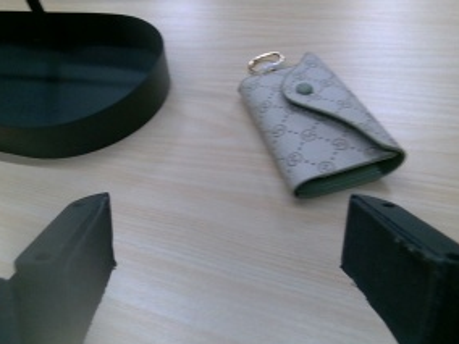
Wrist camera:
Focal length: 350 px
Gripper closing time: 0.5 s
Input: Please compute the straight-line distance between the grey patterned key pouch near (315,125) and the black oval tray near (97,128). Reply in plain English.
Output: It's about 14.0 cm.
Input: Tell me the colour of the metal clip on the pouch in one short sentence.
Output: The metal clip is gold.
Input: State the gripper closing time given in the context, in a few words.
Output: 0.5 s
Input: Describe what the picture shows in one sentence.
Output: A grey patterned pouch with a gold clip lies on a light wood-grain surface near a black tray with rounded corners, with two dark gripper fingers in the foreground.
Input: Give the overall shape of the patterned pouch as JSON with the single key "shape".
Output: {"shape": "rectangular"}
Input: The grey patterned key pouch near (315,125) — how wide is it in reality? Reply in plain English.
Output: It measures about 6.3 cm.
